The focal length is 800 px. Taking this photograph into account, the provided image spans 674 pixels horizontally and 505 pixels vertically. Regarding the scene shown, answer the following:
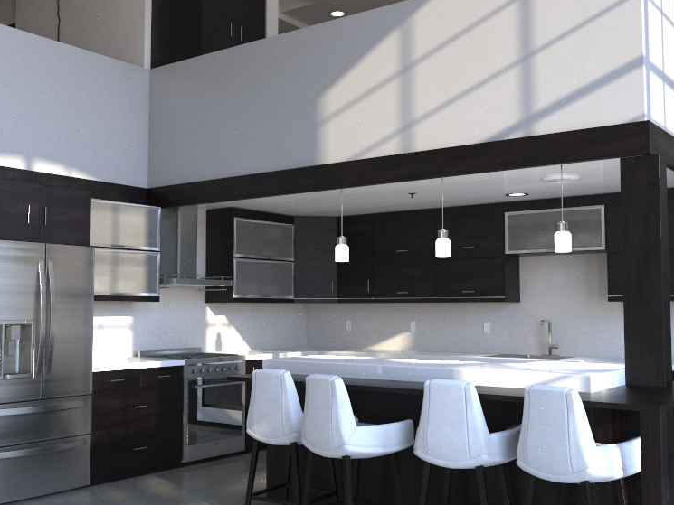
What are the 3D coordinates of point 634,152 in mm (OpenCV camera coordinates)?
(1727, -583, 4677)

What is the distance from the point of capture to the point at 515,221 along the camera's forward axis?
725 centimetres

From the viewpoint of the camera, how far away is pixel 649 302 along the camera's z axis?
15.1 ft

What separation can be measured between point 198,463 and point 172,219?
7.06 ft

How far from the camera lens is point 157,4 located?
738 cm

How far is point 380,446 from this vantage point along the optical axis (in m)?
4.34

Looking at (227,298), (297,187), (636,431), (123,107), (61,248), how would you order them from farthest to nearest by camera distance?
(227,298) → (123,107) → (297,187) → (61,248) → (636,431)

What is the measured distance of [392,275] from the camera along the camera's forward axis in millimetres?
8001

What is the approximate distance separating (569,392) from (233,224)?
4530 mm

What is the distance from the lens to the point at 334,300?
8.38m

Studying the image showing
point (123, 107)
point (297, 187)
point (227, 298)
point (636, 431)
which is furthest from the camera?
point (227, 298)

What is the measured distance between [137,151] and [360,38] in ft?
7.93

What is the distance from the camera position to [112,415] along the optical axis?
6038 mm

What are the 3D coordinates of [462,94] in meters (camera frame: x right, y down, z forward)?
(0.84, -1.06, 5.39)

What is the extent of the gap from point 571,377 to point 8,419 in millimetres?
3626

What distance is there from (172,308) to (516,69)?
3900mm

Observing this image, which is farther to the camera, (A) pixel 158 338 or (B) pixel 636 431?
(A) pixel 158 338

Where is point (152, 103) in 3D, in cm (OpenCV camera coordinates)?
(-168, -136, 727)

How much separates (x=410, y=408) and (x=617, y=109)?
217cm

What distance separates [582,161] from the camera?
4874 millimetres

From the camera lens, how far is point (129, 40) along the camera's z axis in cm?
747

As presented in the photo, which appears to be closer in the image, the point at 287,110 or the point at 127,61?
the point at 287,110
